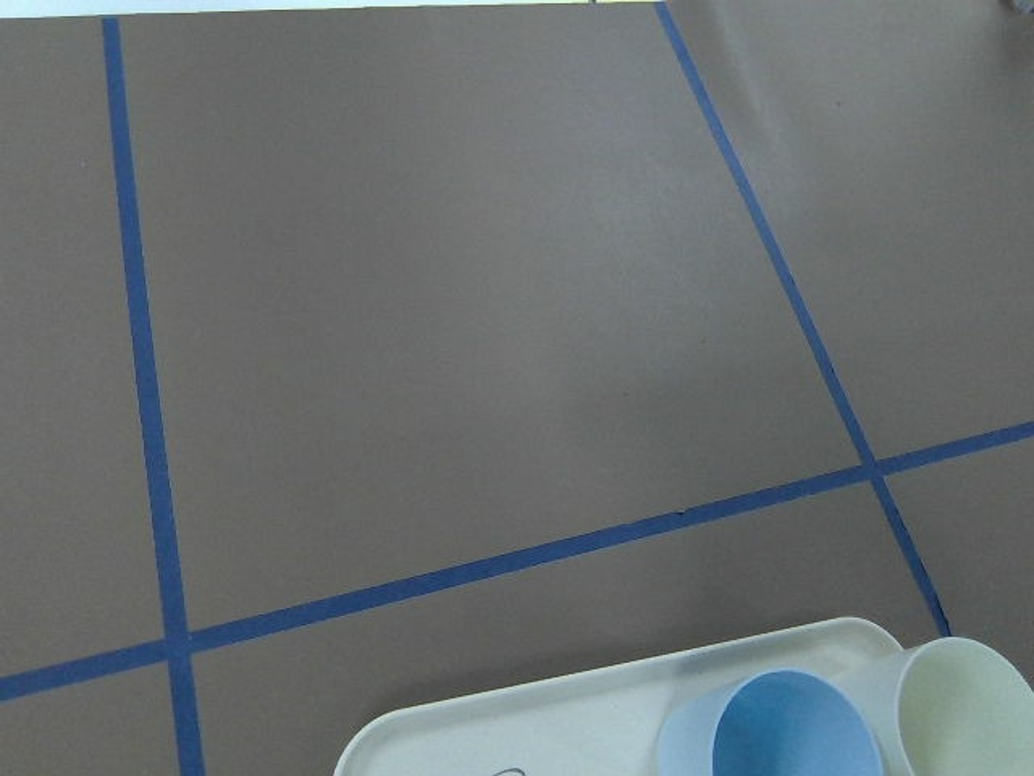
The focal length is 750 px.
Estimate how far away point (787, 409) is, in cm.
46.8
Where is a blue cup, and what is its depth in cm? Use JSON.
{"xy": [781, 723], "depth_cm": 35.0}
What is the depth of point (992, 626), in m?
0.438
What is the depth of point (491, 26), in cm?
54.7
